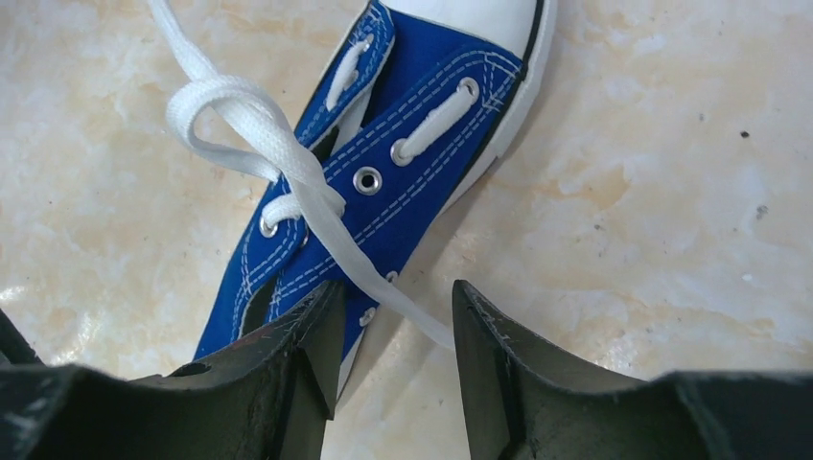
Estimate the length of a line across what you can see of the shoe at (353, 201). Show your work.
Actual span ≈ 14.8 cm
Opposite edges: (353, 25), (353, 358)
Apparent span = 358 - 25 = 333 px
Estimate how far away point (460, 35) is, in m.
0.16
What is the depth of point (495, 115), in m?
0.16
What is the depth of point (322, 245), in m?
0.14
